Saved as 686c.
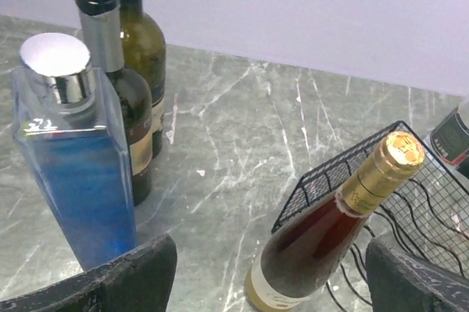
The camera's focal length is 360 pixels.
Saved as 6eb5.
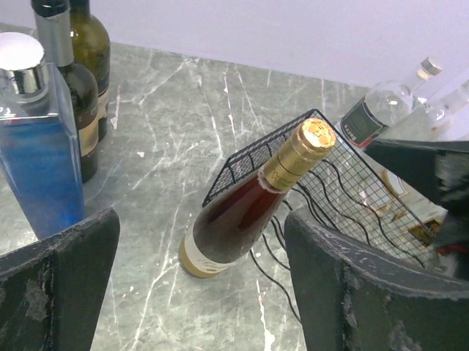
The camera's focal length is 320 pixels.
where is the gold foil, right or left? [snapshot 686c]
right
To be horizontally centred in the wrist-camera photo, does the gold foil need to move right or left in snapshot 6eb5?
left
